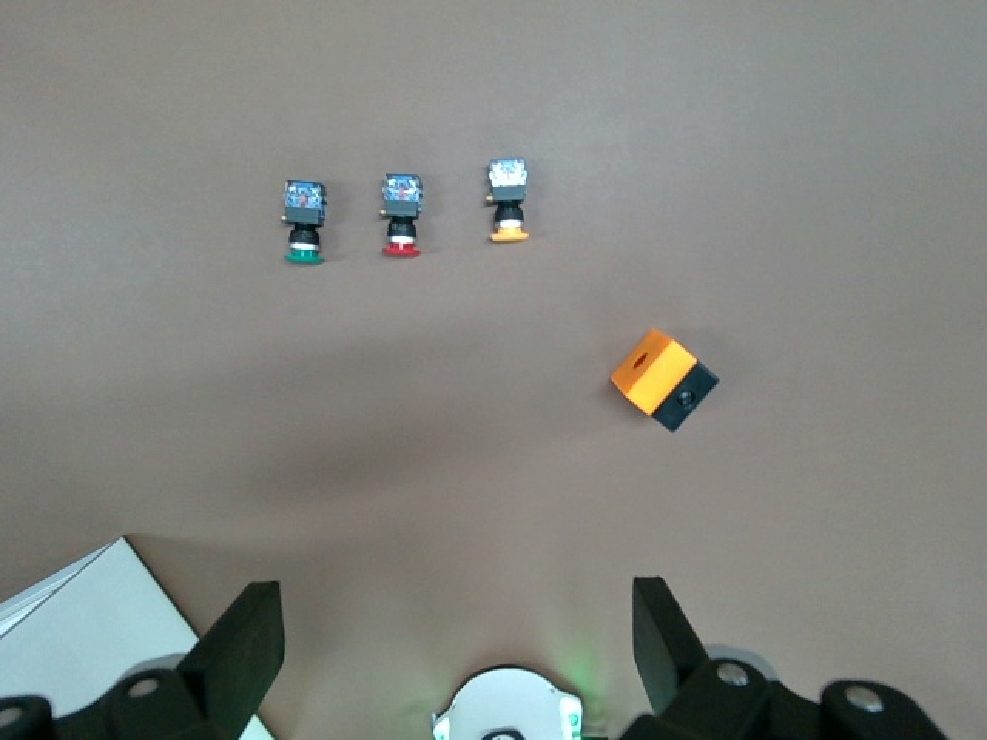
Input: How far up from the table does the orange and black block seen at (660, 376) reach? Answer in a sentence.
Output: As it sits, the orange and black block seen at (660, 376) is 7.7 centimeters tall.
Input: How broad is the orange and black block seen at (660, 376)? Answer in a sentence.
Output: In reality, the orange and black block seen at (660, 376) is 8.7 centimeters wide.
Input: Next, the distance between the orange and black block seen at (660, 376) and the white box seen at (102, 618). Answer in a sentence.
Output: Measured in 3D, the distance from the orange and black block seen at (660, 376) to the white box seen at (102, 618) is 60.9 centimeters.
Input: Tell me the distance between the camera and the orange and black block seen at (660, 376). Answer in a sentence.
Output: Judging by eye, the orange and black block seen at (660, 376) is 57.9 centimeters from the camera.
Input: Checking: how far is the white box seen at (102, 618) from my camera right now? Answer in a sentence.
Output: The white box seen at (102, 618) is at a depth of 59.7 centimeters.
